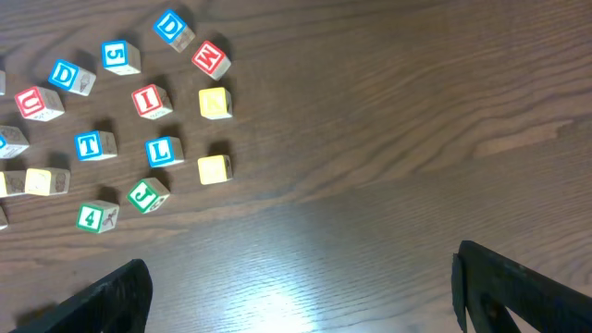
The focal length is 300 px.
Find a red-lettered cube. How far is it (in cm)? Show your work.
Position in the image: (40, 105)
Opposite edges: (31, 87), (47, 120)
Span in pixels = sqrt((47 - 31)^2 + (120 - 87)^2) = 37 px
Actual span ≈ 4.2 cm
Distance from the camera = focal length * actual span / span in pixels = 300 * 4.2 / 37 = 34.1 cm
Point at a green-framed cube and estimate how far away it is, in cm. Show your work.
Position in the image: (149, 194)
Opposite edges: (135, 208), (160, 183)
Span in pixels = sqrt((160 - 135)^2 + (208 - 183)^2) = 35 px
Actual span ≈ 3.9 cm
Distance from the camera = focal length * actual span / span in pixels = 300 * 3.9 / 35 = 33.4 cm
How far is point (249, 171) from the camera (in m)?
0.376
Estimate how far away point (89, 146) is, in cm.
35.3
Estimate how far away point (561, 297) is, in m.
0.058
